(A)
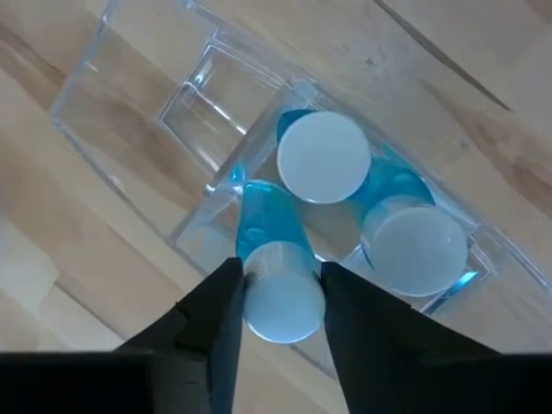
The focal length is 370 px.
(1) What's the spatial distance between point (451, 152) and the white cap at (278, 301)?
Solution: 14 centimetres
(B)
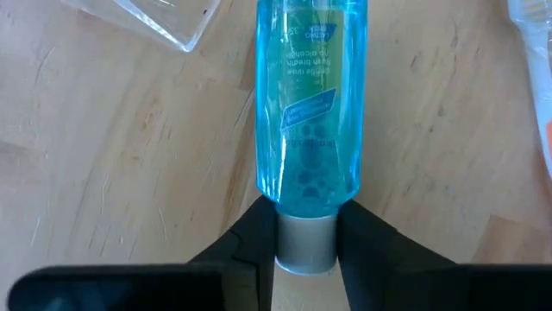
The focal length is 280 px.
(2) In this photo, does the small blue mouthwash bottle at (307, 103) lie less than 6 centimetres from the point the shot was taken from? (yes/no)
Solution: no
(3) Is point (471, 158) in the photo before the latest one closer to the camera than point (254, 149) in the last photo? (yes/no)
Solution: no
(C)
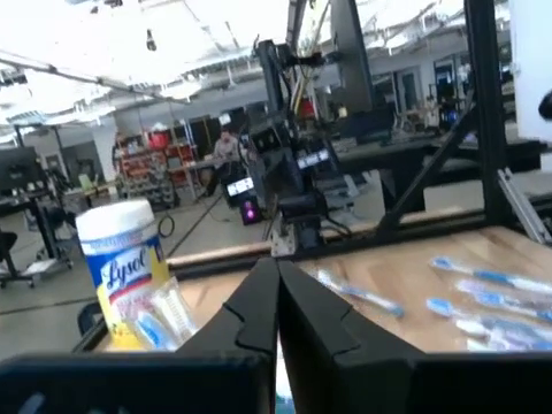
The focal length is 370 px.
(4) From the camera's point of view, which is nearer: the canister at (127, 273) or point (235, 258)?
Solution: the canister at (127, 273)
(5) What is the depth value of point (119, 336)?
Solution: 53 centimetres
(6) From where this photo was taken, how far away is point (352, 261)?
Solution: 73 centimetres
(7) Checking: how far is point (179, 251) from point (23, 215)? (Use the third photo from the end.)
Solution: 10 centimetres
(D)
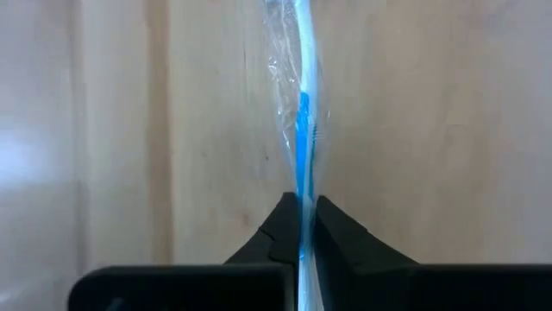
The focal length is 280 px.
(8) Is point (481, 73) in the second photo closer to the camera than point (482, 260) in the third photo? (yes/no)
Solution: yes
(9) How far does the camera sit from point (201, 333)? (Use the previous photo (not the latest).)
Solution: 6 centimetres
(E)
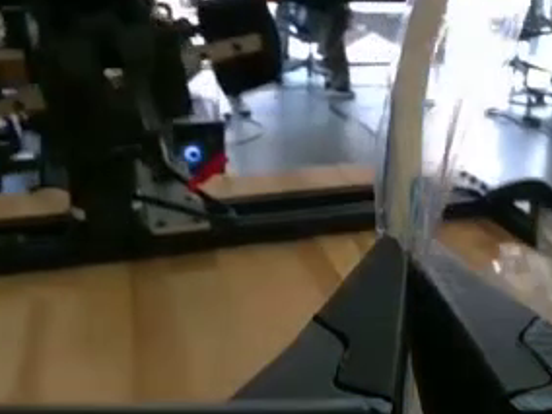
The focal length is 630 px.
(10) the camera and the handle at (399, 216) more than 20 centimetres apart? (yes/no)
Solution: no
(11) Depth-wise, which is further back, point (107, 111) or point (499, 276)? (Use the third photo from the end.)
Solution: point (107, 111)
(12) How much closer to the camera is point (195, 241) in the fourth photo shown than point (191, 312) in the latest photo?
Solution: 35 centimetres
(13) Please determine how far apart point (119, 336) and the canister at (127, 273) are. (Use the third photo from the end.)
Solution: 11 centimetres
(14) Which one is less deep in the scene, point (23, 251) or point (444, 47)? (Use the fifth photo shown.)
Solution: point (444, 47)
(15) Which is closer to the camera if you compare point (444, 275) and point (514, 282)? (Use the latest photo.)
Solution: point (444, 275)
